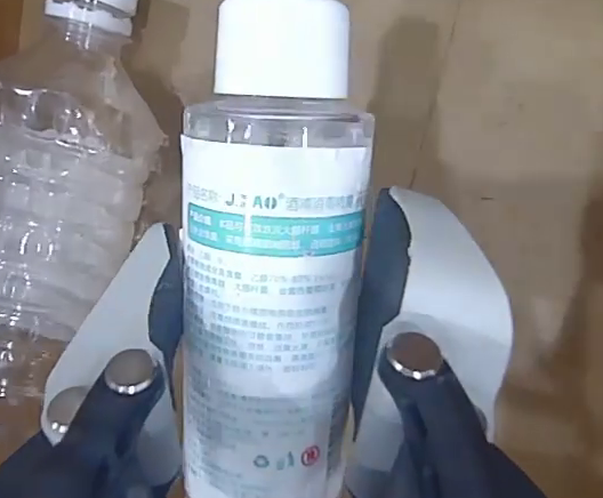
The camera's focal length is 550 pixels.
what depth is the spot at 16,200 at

Estimated at 18.4 cm.

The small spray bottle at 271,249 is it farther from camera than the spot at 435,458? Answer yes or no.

Yes

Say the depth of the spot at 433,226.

Its depth is about 10.3 cm.

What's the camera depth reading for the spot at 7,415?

Estimated at 20.2 cm.

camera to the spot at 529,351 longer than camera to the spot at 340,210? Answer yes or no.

Yes

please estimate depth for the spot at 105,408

The depth is 7.8 cm.

